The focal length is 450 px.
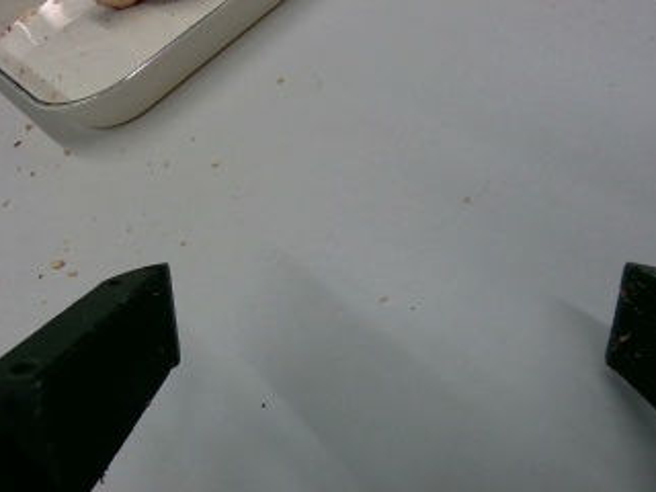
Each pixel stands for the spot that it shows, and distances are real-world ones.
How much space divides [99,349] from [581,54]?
0.163 meters

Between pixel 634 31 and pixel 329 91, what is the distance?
106mm

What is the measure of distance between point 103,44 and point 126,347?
19.5cm

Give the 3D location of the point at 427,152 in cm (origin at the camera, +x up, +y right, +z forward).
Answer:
(2.9, 3.1, 13.9)

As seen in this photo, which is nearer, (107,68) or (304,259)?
(304,259)

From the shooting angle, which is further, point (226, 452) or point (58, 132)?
point (58, 132)

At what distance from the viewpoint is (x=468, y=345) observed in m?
0.105

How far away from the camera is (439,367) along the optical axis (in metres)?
0.104

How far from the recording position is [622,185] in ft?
0.382

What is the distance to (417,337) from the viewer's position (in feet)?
0.357

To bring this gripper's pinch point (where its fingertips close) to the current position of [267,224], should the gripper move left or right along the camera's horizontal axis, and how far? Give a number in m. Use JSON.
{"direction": "left", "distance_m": 0.033}

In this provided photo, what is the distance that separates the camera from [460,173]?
132 mm

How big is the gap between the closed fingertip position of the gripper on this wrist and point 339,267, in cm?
1.7

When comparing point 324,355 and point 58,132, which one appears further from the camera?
point 58,132

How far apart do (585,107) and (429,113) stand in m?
0.048

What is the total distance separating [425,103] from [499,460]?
11.1cm

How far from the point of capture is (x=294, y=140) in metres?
0.156

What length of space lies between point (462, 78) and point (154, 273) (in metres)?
0.122

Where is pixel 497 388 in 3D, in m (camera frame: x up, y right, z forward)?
(-0.032, 0.038, 0.098)

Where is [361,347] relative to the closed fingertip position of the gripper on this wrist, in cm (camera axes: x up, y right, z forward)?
(-1.9, -0.6, -0.1)

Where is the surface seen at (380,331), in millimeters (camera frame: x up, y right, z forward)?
(-21, 13, 112)

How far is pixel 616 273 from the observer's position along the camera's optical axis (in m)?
0.105

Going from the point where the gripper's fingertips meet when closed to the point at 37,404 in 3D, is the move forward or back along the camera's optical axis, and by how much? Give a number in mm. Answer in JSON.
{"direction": "back", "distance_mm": 56}

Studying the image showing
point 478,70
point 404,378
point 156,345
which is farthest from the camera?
point 478,70

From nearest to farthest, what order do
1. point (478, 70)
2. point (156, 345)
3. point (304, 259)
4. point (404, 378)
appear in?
1. point (156, 345)
2. point (404, 378)
3. point (304, 259)
4. point (478, 70)

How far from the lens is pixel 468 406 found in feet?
0.321

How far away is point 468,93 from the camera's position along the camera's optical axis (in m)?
0.148
